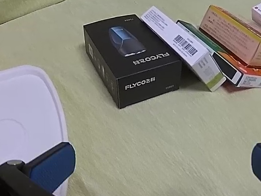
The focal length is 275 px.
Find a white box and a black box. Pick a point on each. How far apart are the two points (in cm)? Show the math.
White box: at (178, 47), depth ≈ 30.3 cm
Black box: at (131, 58), depth ≈ 29.7 cm
Gap across the image ≈ 5.3 cm
Depth gap = 30.3 − 29.7 = 0.6 cm
Straight-line distance = √(gap across the image² + depth gap²) = √(5.3² + 0.6²) = 5.3 cm
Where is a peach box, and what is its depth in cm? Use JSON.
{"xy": [239, 36], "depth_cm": 35.1}
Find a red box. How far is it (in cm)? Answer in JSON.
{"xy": [250, 81], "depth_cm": 33.6}
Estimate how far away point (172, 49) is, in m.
0.311
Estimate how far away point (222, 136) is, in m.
0.285
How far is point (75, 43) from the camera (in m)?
0.394
